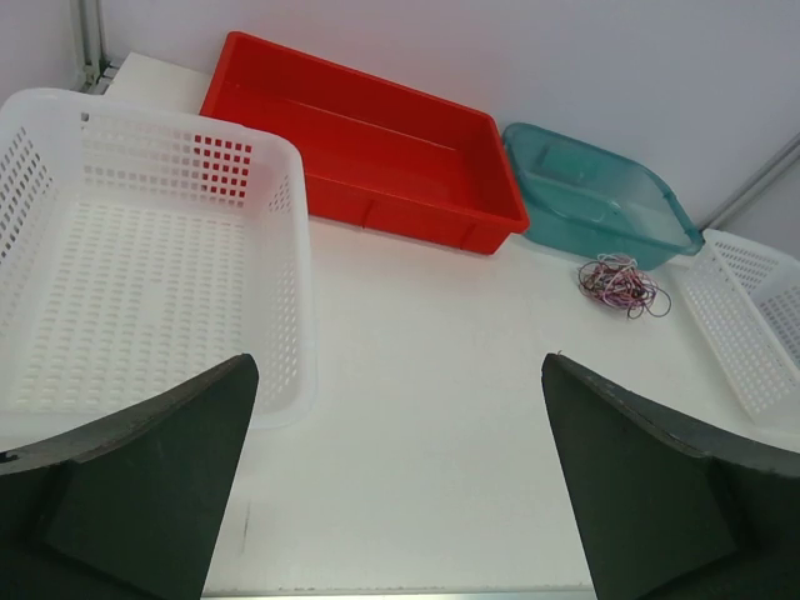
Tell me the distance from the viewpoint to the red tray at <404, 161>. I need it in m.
It's about 0.781 m away.
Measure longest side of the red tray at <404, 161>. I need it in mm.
439 mm, roughly.
